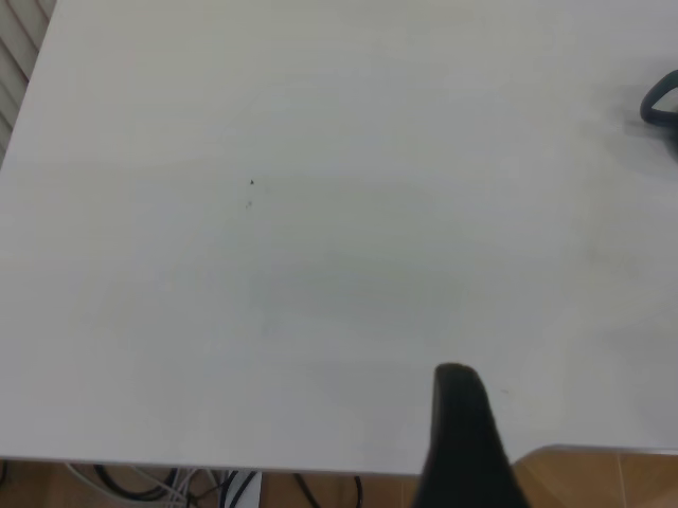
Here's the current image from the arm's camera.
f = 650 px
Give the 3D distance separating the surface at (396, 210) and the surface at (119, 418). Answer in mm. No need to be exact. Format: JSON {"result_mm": 274}
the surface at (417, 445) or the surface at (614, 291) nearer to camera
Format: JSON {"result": "surface at (417, 445)"}
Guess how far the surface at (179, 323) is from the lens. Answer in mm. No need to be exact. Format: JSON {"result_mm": 514}
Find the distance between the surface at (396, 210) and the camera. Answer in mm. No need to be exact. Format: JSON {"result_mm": 552}
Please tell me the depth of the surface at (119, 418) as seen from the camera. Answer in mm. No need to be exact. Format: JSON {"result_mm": 483}
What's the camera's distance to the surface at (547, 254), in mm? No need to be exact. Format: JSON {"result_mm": 529}
